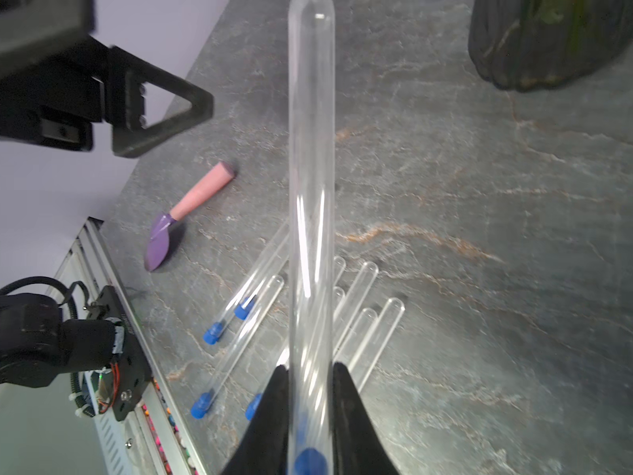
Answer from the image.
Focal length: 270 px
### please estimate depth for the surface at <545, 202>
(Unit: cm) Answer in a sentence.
The surface at <545, 202> has a depth from the camera of 19.3 cm.

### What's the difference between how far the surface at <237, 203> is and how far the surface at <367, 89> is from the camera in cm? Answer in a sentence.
Depth-wise, the surface at <237, 203> exceeds the surface at <367, 89> by 5.2 cm.

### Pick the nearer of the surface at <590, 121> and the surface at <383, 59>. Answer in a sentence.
Of the surface at <590, 121> and the surface at <383, 59>, the shallower in depth is the surface at <590, 121>.

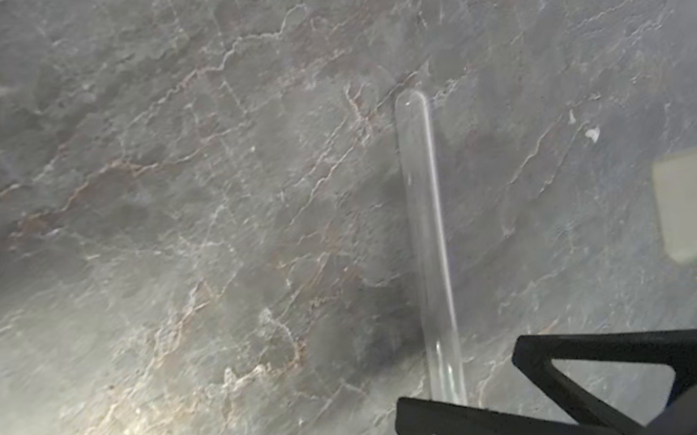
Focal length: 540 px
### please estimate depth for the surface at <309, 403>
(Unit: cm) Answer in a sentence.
The surface at <309, 403> has a depth from the camera of 21.4 cm.

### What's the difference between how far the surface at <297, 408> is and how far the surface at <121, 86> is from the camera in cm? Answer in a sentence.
Depth-wise, the surface at <297, 408> exceeds the surface at <121, 86> by 5.3 cm.

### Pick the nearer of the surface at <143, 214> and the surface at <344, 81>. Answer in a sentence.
Of the surface at <143, 214> and the surface at <344, 81>, the shallower in depth is the surface at <143, 214>.

